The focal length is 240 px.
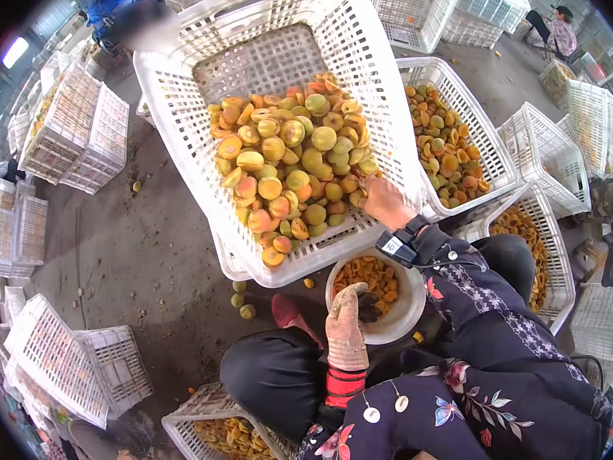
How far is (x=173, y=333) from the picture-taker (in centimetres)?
75.8

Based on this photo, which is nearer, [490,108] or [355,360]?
[355,360]

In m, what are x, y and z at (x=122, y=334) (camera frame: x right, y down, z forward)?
(-0.816, 0.441, 0.715)

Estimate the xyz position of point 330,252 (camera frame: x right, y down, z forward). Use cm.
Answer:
(4.6, 4.3, 45.7)

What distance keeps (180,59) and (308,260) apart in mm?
505

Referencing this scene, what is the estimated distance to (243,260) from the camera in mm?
416

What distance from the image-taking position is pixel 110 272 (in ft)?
2.604

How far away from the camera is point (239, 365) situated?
29.5 centimetres

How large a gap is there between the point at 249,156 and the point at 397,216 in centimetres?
29.3

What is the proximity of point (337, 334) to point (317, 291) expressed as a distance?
0.441 m

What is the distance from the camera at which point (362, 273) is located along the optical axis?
0.721 m

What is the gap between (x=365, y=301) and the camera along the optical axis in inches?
14.53

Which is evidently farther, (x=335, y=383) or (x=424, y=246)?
(x=424, y=246)

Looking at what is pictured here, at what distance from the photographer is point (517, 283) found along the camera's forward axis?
27.0 cm

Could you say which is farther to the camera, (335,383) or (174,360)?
(174,360)

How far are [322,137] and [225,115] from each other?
22.6cm

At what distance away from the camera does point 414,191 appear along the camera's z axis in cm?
41.2

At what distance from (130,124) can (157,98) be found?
1.154 m

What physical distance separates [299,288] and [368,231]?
38.9cm

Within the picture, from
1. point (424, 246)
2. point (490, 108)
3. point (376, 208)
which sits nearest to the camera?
point (424, 246)

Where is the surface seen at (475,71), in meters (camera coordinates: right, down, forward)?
(0.991, -0.969, 0.883)

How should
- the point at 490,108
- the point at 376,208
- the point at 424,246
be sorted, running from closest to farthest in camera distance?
the point at 424,246 < the point at 376,208 < the point at 490,108

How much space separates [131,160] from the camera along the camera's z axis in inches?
35.26
